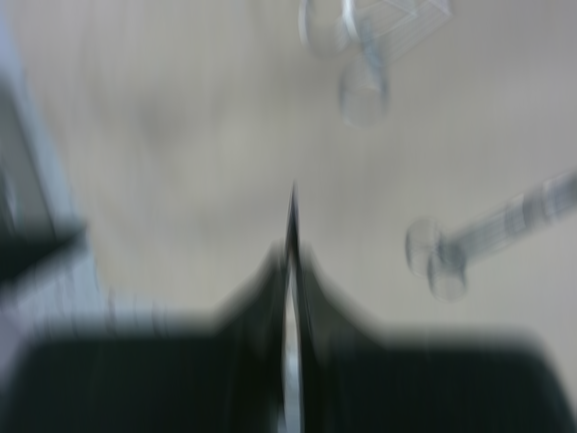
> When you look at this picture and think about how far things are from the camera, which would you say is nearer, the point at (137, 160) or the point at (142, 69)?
point at (142, 69)
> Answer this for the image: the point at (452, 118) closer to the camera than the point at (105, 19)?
Yes
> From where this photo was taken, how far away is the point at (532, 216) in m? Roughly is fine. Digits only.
0.22
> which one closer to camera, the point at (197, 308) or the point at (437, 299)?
point at (437, 299)
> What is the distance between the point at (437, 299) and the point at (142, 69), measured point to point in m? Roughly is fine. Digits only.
0.29
